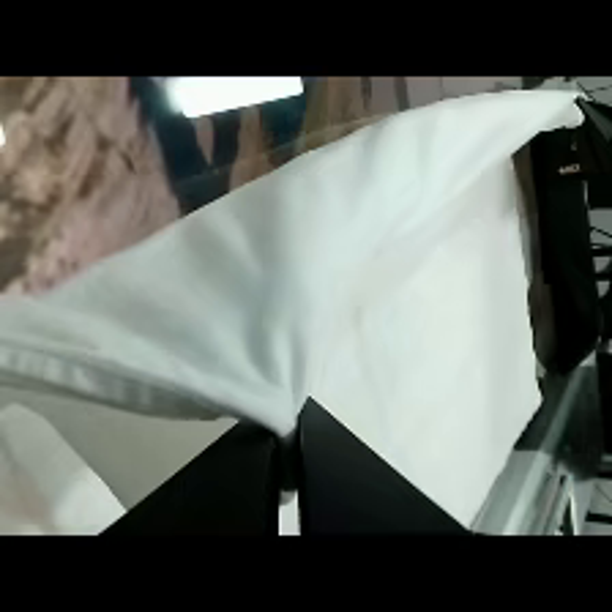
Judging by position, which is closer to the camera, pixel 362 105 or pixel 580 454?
pixel 362 105

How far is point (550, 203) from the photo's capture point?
2.680 ft

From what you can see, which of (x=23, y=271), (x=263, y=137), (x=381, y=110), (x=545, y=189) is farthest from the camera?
(x=545, y=189)

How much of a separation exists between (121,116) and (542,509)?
77.4cm

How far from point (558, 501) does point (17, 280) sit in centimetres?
82.5

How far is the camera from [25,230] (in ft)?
0.752

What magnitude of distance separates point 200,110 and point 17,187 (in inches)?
4.10

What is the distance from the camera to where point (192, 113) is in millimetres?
296

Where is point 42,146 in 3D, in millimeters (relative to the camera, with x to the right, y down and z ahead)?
(-87, -61, 233)

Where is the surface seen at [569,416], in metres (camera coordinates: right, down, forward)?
(0.423, 0.149, 0.974)

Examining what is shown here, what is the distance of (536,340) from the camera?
0.817 metres

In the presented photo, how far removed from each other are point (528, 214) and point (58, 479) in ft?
2.227

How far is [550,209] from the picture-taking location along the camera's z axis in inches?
32.19

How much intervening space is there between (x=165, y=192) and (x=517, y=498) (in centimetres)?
62.2

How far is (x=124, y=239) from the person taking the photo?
0.868ft

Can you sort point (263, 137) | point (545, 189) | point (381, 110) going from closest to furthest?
point (263, 137) < point (381, 110) < point (545, 189)

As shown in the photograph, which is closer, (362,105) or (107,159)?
(107,159)

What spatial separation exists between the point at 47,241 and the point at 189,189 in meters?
0.080

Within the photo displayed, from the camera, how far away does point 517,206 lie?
74.2cm

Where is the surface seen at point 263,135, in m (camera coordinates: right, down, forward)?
(-0.011, -0.095, 0.343)

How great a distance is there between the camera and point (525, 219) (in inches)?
30.38

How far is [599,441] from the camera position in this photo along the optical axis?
1.192 meters
